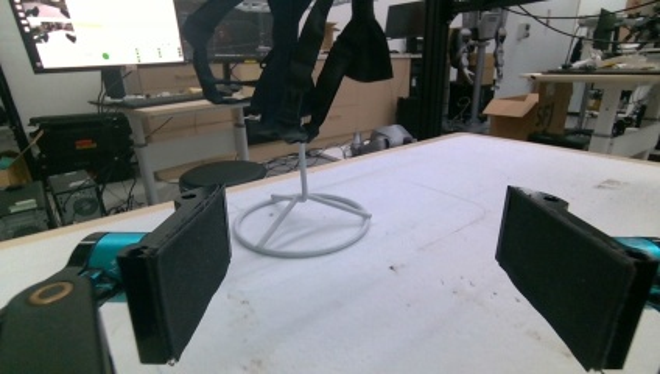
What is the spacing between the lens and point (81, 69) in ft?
4.399

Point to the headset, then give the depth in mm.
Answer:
[291,66], 227 mm

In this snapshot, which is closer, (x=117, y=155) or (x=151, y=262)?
(x=151, y=262)

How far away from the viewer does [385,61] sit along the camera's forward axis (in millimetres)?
257

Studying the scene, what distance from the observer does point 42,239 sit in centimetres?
33.5

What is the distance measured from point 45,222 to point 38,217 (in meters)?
0.027

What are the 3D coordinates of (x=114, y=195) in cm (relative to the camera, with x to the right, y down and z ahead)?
(-140.8, 5.8, 219.1)

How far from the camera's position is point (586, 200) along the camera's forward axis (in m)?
0.383

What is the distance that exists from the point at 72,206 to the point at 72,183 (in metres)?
0.119

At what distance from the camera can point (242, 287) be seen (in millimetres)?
251

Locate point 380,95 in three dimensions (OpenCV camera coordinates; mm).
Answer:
(504, -909, 3388)

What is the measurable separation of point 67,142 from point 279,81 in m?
2.634

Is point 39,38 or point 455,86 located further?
point 455,86

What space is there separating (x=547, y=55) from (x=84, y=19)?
4450mm

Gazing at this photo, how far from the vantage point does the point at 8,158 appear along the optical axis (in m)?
1.914

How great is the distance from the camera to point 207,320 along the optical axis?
8.63 inches

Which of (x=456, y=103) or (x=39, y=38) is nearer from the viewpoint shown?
(x=39, y=38)

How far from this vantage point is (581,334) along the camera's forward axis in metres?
0.068
